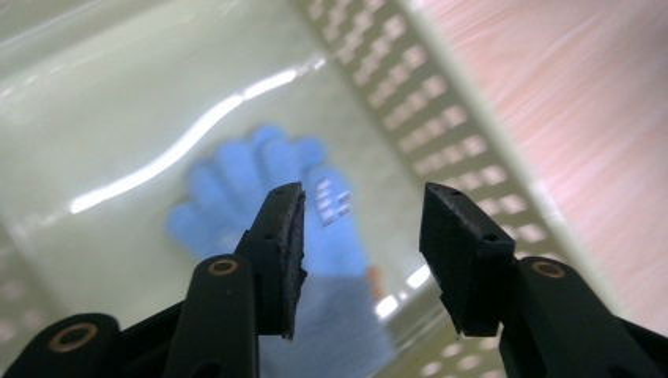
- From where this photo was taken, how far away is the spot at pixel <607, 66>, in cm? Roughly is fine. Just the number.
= 24
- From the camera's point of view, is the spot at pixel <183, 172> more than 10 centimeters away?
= yes
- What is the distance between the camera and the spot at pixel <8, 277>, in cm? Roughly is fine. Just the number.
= 15
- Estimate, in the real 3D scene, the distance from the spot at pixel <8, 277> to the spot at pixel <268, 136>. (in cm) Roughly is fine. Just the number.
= 13
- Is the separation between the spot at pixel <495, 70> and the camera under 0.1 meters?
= no
